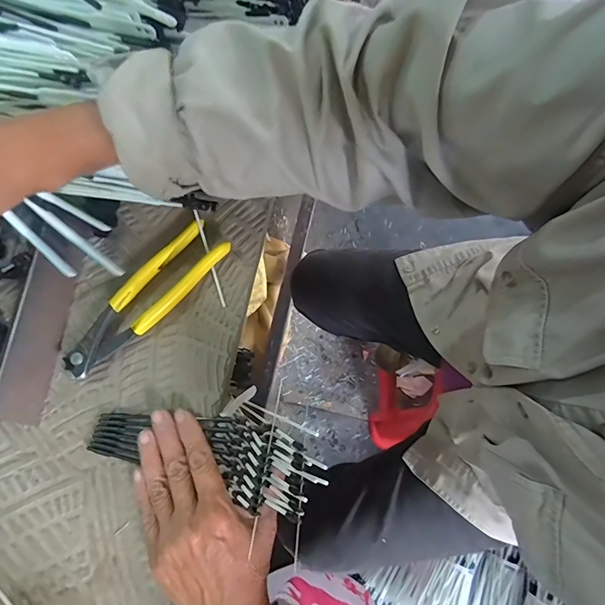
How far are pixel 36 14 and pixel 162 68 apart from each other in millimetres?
147

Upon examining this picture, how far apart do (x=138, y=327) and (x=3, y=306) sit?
0.131 meters

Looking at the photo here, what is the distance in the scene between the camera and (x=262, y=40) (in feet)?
0.764

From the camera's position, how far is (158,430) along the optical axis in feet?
1.042

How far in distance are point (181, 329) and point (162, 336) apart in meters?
0.017

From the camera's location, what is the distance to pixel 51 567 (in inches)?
12.21

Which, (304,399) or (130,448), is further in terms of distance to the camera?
(304,399)

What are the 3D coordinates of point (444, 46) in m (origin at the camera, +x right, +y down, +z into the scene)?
(0.074, -0.133, 0.211)

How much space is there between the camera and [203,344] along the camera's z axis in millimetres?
345

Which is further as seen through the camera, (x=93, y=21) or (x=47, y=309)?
(x=47, y=309)

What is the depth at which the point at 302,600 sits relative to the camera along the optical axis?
2.378ft

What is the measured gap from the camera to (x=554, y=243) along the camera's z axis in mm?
223

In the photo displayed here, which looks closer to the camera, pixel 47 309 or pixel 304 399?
pixel 47 309

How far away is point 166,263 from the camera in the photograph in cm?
35.5

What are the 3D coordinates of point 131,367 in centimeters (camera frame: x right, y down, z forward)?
(-14.4, 5.5, 34.3)

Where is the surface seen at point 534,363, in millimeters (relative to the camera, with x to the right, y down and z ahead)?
(143, 38, 252)

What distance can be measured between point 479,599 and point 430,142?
3.279 ft

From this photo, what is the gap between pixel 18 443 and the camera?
0.330 metres

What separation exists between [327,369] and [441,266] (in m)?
0.626

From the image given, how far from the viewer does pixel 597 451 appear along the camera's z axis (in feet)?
0.668

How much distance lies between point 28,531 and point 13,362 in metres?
0.132

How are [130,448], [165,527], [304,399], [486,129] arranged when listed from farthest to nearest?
[304,399], [130,448], [165,527], [486,129]

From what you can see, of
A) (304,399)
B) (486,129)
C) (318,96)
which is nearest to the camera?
(486,129)
